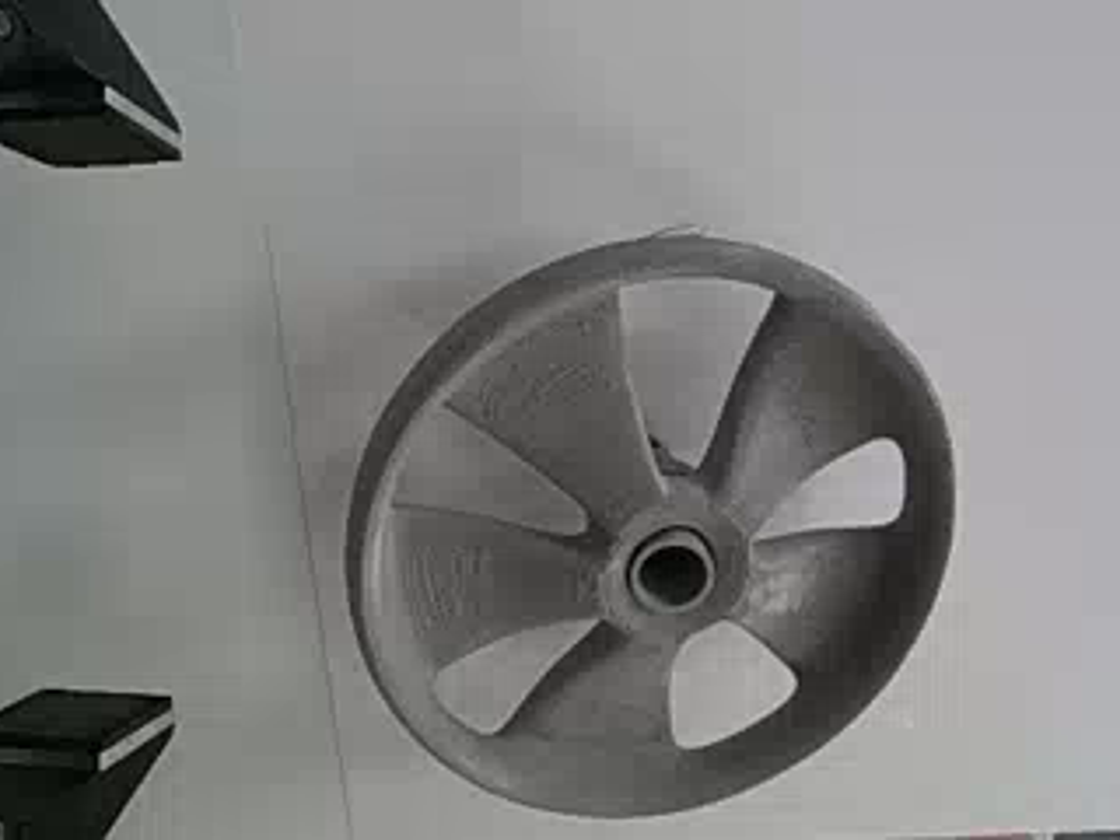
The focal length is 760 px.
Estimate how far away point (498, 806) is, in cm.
51.6
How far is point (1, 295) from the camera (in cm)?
40.5
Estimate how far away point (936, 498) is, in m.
0.358
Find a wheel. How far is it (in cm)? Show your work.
Location: (467, 579)
Endpoints: (390, 698), (908, 353)
Size in the image = √((908 - 390)² + (698 - 353)²) = 622 px
Actual size ≈ 27.2 cm
Distance from the camera = focal length × actual size / size in the image = 760 × 27.2 / 622 = 33.2 cm
